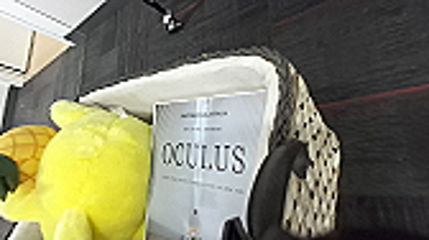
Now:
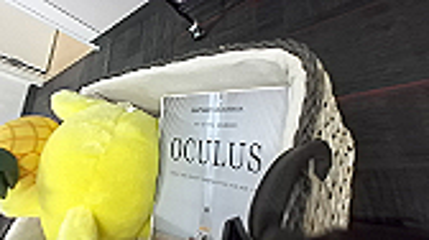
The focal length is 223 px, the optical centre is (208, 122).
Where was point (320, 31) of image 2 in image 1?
[312, 19]
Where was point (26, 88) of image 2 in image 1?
[6, 89]
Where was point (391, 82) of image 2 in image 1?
[402, 85]
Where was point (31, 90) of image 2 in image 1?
[11, 92]
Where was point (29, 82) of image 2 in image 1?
[8, 83]
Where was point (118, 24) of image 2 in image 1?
[91, 16]
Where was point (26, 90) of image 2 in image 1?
[6, 91]
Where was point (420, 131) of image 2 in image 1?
out of view
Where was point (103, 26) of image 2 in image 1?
[74, 20]
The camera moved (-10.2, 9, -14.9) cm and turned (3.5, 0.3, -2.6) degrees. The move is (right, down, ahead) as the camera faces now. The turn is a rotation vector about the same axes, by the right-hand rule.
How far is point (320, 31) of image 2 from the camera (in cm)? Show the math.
Match in image 1: (312, 19)
Lens distortion: small
Without the rotation = (312, 19) rotated by (-3.5, -0.3, 2.6) degrees = (312, 40)
Disparity in y = 40 − 31 = 9 px, too small to triangulate
Estimated depth ≈ 89.7 cm
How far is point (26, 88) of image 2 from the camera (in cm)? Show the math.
Match in image 1: (6, 89)
Lens distortion: small
Without the rotation = (6, 89) rotated by (-3.5, -0.3, 2.6) degrees = (7, 94)
Disparity in x = 7 − 26 = -19 px
Pixels from centre = 7 − 208 = -201 px
Depth = (focal length × move right − pixels from centre × move ahead) / disparity = (223 × (-10.2) − (-201) × (-14.9)) / (-19) = (-2274.6 − 2994.9) / (-19) = -5269.5 / (-19) = 277.3 cm
